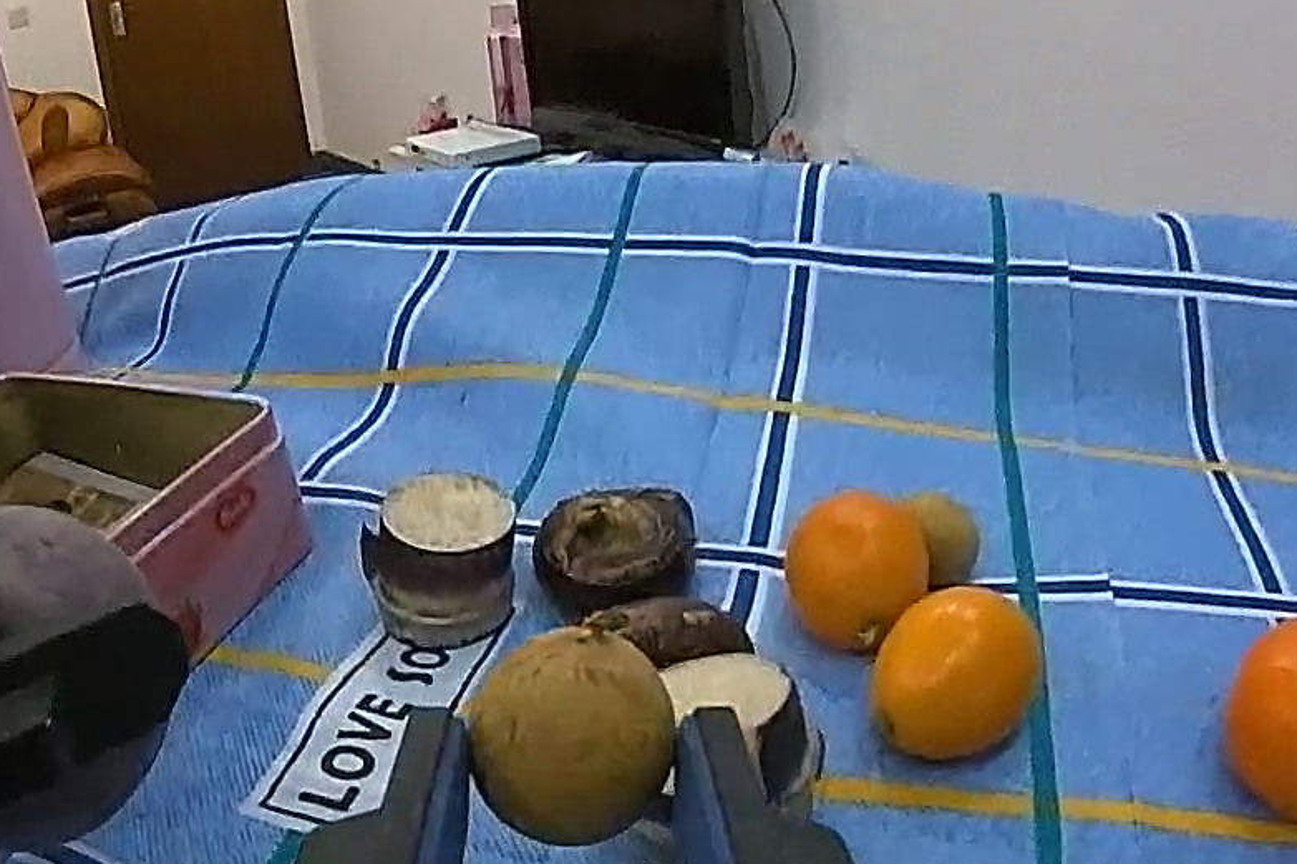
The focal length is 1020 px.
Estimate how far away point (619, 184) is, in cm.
43.2
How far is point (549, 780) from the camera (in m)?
0.116
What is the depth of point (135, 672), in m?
0.122
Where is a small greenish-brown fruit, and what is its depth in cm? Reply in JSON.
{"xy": [573, 728], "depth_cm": 11.7}
